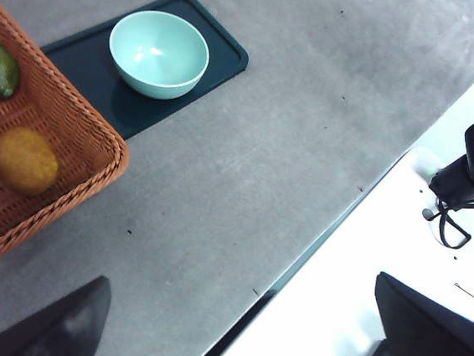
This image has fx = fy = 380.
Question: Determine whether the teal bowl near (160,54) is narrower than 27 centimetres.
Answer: Yes

